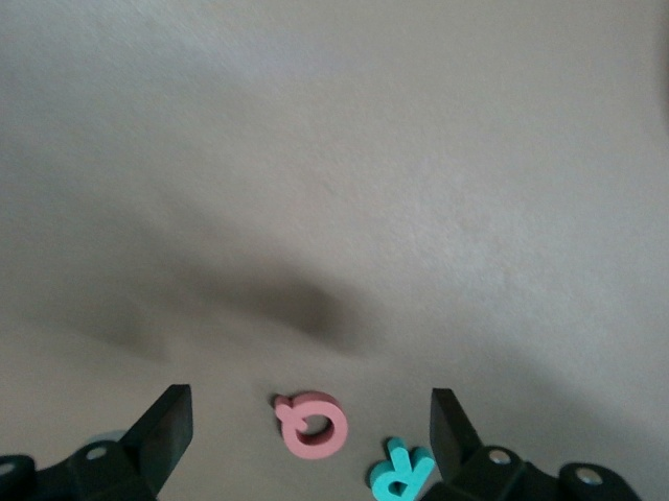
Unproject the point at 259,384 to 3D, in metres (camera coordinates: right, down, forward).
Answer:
(-0.038, 0.063, 0.195)

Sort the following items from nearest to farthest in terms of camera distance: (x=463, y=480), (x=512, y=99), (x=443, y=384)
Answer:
(x=463, y=480)
(x=512, y=99)
(x=443, y=384)

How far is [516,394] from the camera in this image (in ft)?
0.699

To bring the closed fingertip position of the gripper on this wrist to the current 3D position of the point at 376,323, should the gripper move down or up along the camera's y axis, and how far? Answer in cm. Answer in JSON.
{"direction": "up", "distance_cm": 2.9}

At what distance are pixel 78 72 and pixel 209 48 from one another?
2.03 inches

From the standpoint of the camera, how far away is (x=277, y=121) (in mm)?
170

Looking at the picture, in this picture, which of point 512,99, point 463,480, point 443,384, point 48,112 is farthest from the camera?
point 443,384

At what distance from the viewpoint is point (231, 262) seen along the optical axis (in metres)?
0.181

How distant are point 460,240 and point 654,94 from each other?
112mm

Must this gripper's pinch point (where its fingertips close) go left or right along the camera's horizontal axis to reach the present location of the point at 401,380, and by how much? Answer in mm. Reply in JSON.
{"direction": "right", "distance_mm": 43}

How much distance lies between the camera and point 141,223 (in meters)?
0.173

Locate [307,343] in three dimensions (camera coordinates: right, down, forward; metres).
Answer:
(-0.014, 0.043, 0.194)

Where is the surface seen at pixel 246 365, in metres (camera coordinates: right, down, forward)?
(-0.044, 0.053, 0.192)

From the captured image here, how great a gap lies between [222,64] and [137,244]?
84 millimetres

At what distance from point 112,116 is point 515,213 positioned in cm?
18.1

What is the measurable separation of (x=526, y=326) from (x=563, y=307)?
2.2 cm

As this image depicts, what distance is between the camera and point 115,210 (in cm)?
17.0

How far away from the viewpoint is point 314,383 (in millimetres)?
199

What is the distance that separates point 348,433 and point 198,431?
7.5 centimetres

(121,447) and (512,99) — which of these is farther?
(512,99)

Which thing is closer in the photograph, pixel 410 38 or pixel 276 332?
pixel 410 38

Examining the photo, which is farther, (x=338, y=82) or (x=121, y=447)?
(x=338, y=82)

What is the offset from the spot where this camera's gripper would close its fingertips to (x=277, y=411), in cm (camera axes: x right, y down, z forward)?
(-1.8, 1.3, 2.8)

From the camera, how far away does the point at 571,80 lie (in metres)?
0.181

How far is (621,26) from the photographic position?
0.178 metres

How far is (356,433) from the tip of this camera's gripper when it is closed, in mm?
56

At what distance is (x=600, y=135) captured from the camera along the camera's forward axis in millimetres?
188
